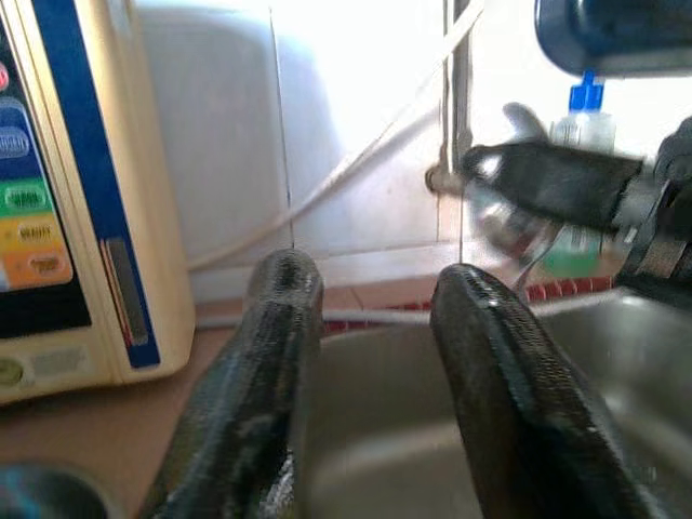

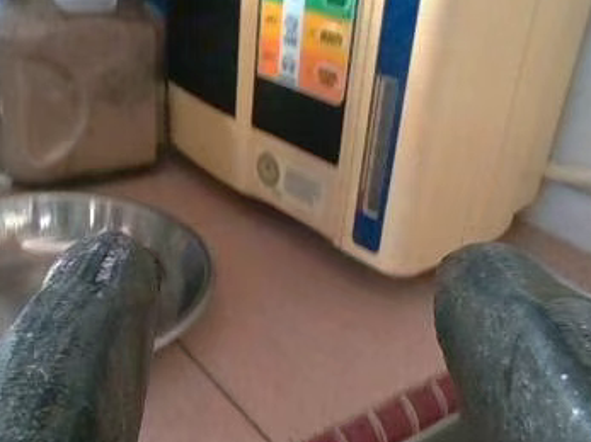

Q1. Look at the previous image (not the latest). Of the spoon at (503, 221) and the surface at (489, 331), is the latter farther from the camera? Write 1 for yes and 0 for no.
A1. 0

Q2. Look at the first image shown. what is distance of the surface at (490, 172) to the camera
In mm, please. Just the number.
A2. 178

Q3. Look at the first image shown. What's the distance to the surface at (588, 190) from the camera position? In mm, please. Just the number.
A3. 159

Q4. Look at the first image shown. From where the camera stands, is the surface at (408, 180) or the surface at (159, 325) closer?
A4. surface at (159, 325)

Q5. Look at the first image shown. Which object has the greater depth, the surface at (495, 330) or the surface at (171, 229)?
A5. surface at (171, 229)

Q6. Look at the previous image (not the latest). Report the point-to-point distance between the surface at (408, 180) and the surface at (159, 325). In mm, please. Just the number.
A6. 294

